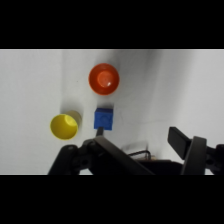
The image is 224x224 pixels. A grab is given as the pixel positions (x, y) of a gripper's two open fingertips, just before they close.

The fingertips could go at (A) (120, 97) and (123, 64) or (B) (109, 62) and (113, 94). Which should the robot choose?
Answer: B

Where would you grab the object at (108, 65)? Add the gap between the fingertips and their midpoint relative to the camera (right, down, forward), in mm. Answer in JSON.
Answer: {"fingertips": [[97, 94], [102, 62]], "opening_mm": 90, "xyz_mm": [-36, -99, 345]}

